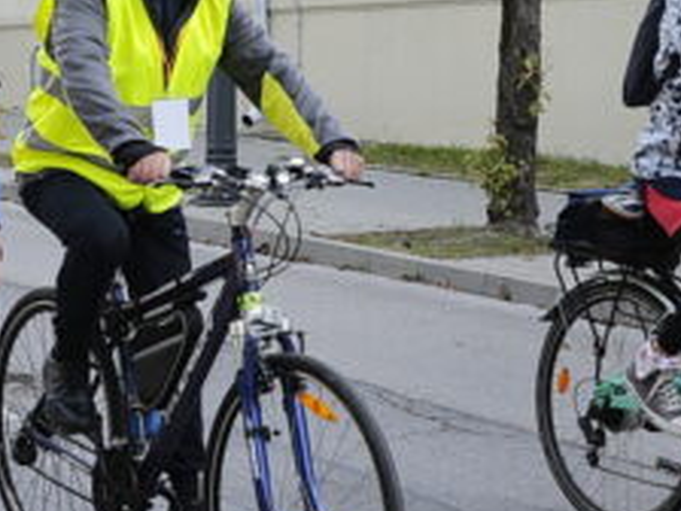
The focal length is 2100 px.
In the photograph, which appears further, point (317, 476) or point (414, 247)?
point (414, 247)

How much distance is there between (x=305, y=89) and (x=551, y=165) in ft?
43.1

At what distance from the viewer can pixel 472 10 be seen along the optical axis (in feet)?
65.7

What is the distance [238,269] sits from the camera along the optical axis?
4.80 metres

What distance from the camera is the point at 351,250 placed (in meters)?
13.0

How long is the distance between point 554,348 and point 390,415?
61.0 inches

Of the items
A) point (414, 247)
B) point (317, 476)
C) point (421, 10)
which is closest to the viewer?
point (317, 476)

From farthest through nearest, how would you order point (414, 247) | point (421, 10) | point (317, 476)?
point (421, 10)
point (414, 247)
point (317, 476)

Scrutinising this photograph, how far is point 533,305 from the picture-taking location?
1141 centimetres

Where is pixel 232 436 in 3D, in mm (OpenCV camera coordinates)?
(-247, 417, 4854)

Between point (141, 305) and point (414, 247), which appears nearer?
point (141, 305)

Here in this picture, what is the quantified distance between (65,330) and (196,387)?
61cm

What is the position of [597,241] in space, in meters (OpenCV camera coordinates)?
(0.73, -0.04, 6.22)

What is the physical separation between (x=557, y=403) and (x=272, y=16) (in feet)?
53.8

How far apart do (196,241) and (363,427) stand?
9.99m

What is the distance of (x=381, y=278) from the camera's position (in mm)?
12475

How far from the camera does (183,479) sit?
513 cm

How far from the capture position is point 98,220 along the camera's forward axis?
17.5 ft

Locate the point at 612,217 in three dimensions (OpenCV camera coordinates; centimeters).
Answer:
(77, -10, 617)

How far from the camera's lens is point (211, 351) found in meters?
5.00

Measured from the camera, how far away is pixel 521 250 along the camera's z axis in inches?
510

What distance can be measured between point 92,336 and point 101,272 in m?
0.20
